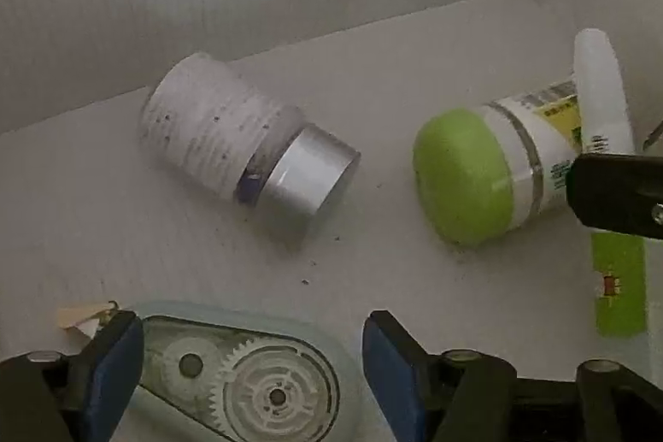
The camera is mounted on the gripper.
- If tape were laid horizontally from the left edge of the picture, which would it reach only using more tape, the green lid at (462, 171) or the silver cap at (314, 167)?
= the green lid
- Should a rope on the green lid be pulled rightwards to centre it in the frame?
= no
